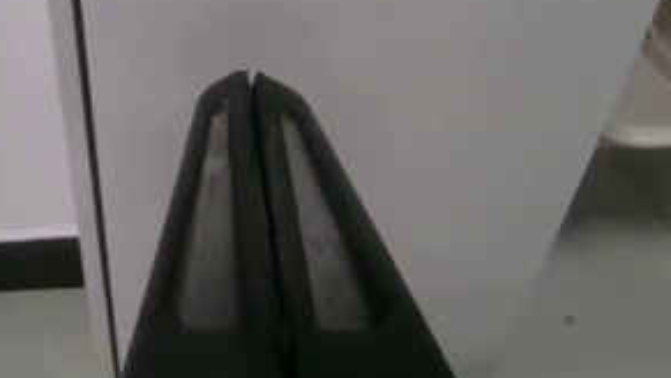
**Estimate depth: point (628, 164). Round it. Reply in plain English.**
The estimated depth of point (628, 164) from the camera is 29 inches.

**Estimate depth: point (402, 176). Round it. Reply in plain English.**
The estimated depth of point (402, 176) from the camera is 14 inches.

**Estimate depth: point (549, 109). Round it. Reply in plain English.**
The estimated depth of point (549, 109) from the camera is 14 inches.

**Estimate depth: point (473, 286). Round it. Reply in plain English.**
The estimated depth of point (473, 286) from the camera is 17 inches.

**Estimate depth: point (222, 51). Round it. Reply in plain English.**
The estimated depth of point (222, 51) from the camera is 11 inches.

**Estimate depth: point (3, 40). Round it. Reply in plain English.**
The estimated depth of point (3, 40) from the camera is 21 inches.

